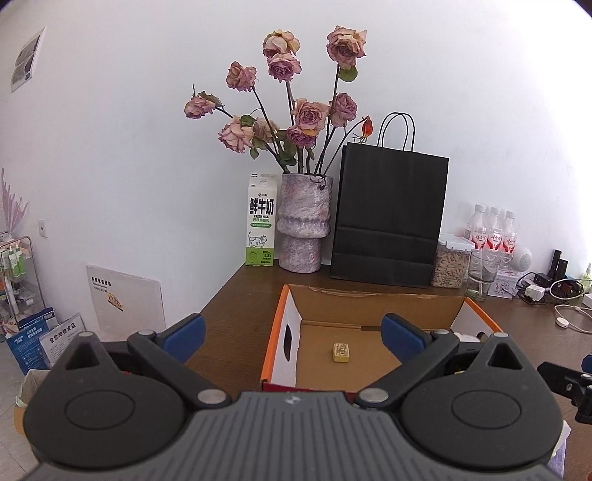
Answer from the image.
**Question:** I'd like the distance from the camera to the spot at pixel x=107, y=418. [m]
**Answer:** around 0.042 m

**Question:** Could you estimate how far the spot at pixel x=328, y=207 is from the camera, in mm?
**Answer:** around 659 mm

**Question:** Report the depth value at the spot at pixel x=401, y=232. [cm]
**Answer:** around 62.2 cm

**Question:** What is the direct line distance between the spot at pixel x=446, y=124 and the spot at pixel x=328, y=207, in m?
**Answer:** around 0.419 m

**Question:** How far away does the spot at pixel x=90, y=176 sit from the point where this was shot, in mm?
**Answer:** around 836 mm

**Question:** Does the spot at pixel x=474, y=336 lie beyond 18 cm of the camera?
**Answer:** yes

